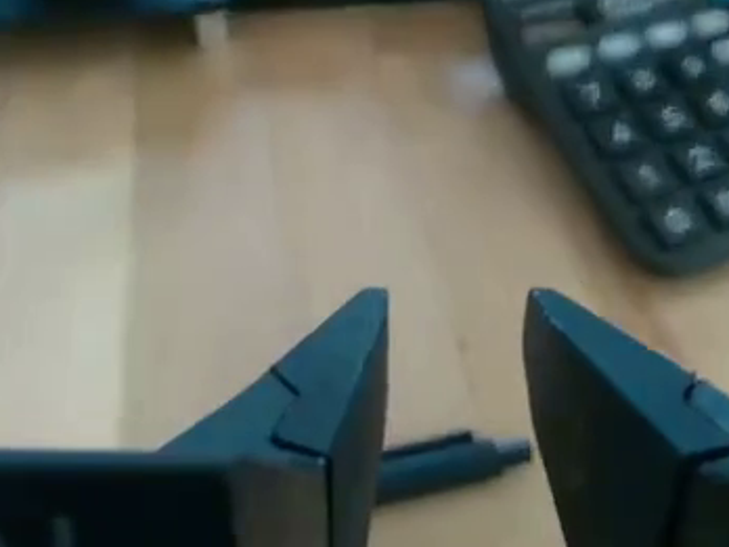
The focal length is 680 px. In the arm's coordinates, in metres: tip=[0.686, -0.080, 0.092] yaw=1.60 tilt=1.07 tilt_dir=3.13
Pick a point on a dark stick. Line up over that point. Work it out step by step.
Dark stick: pixel (440, 455)
Spot straight below the gripper: (405, 479)
Error right in the picture ≈ 0.009 m
Error up in the picture ≈ 0.006 m
Picture right, in the arm's axes = (cos(yaw), sin(yaw)) = (cos(1.60), sin(1.60)) = (-0.029, 1.000)
Picture up, in the arm's axes = (-sin(yaw), cos(yaw)) = (-1.000, -0.029)
Move = error right × picture right + error up × picture up = 0.009 × (-0.029, 1.000) + 0.006 × (-1.000, -0.029) = (-0.006, 0.009) m
New position = tip + move = (0.686, -0.080) + (-0.006, 0.009) = (0.680, -0.071) m
Distance to move = √((-0.006)² + 0.009²) = 0.011 m
Lined up before the move (within 0.02 m)? 0.011 < 0.02, so yes
